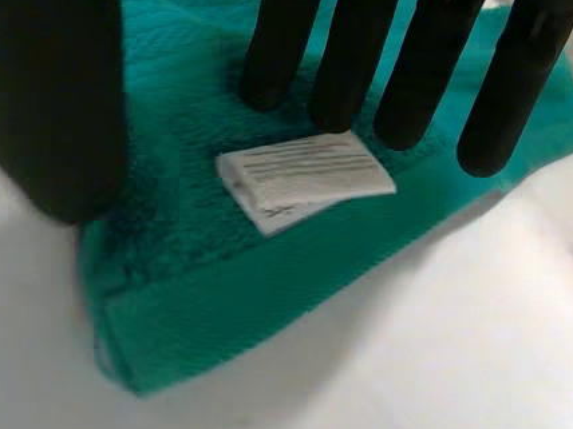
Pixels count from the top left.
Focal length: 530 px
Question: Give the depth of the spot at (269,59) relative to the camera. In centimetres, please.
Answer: 14.1 centimetres.

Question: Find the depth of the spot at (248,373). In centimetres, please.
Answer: 11.1 centimetres.

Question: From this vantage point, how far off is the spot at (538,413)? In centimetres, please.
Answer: 14.9 centimetres.

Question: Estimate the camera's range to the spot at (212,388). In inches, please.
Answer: 4.2 inches.

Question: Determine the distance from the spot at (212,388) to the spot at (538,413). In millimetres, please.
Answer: 99 millimetres.

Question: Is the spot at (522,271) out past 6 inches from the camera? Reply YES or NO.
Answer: YES.

